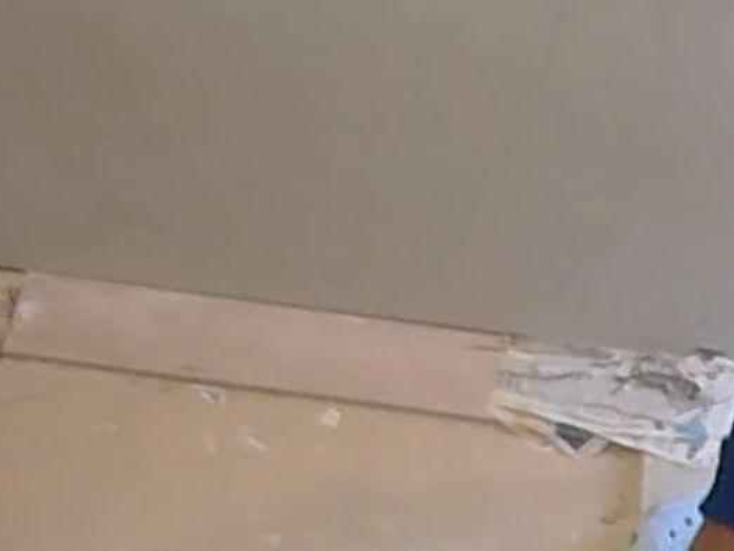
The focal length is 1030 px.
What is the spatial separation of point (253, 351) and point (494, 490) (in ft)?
1.050

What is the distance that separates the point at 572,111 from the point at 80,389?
648mm

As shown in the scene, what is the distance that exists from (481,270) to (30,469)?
1.853 feet

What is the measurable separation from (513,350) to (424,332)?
0.106m

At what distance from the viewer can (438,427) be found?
1.179 meters

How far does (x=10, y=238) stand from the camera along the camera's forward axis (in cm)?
123.0

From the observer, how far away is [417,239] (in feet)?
3.762

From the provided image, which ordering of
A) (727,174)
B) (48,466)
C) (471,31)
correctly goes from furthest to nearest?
(48,466)
(727,174)
(471,31)

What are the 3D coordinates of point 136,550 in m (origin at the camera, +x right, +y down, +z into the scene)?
(-0.254, 0.303, 1.148)

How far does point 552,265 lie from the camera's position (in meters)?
1.163

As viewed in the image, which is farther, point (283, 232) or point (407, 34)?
point (283, 232)

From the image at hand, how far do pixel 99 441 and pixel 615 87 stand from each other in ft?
2.287

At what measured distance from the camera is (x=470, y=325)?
120.6cm

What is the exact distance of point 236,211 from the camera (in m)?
1.141

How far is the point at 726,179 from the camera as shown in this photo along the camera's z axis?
3.570ft

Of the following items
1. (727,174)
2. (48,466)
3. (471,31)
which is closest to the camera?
(471,31)

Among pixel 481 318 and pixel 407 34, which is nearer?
pixel 407 34

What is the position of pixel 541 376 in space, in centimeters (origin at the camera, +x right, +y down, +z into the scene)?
(20.0, 11.6, 117.2)

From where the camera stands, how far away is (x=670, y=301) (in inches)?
46.51

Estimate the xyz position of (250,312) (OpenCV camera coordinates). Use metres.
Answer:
(-0.137, 0.044, 1.222)

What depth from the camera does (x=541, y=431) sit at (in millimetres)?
1167

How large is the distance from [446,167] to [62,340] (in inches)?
20.18
